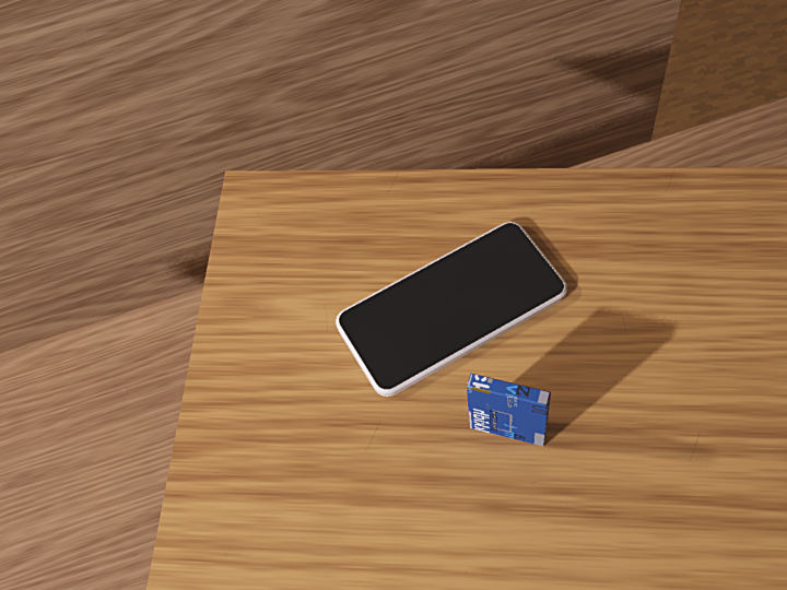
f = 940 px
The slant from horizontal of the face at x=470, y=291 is 0°.
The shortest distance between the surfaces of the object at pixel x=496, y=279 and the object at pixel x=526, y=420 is 3.9 cm.
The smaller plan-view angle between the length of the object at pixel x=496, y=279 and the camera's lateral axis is 29°.
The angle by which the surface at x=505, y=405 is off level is 90°.
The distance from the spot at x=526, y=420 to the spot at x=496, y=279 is 12.0 cm.
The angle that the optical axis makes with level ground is 60°.
